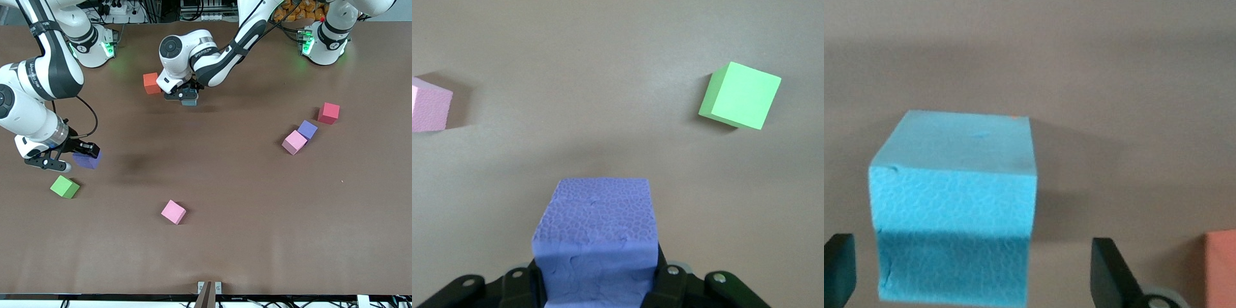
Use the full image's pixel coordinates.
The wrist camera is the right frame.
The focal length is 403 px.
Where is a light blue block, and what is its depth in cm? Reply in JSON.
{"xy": [956, 206], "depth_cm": 13.9}
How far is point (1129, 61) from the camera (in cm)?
17.8
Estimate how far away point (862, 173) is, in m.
0.203
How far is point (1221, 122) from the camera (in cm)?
18.7
